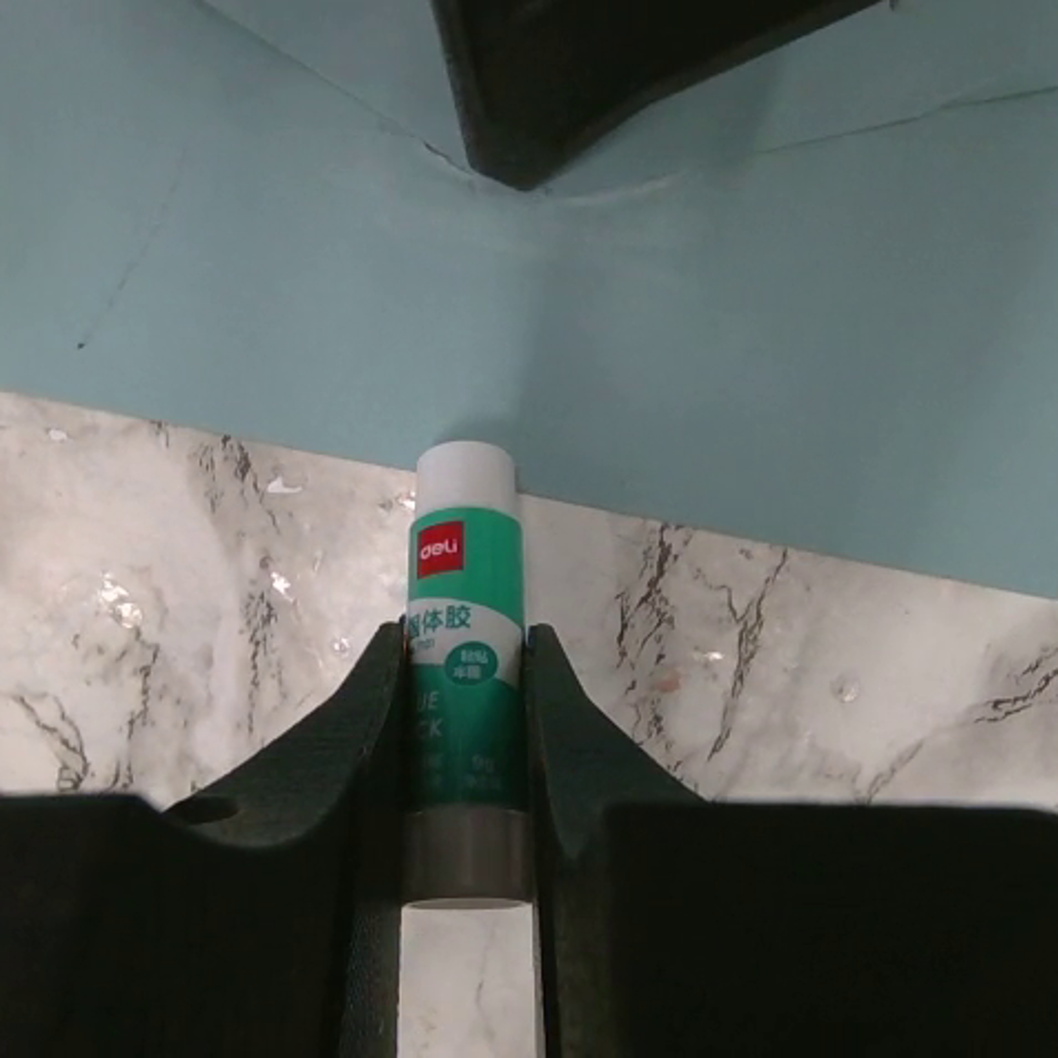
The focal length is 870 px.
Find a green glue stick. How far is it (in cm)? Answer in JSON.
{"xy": [469, 823], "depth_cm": 11.7}
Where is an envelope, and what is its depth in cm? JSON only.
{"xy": [843, 304], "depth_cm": 14.9}
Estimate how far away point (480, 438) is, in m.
0.161
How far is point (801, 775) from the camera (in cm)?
17.2
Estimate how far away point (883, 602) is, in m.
0.162
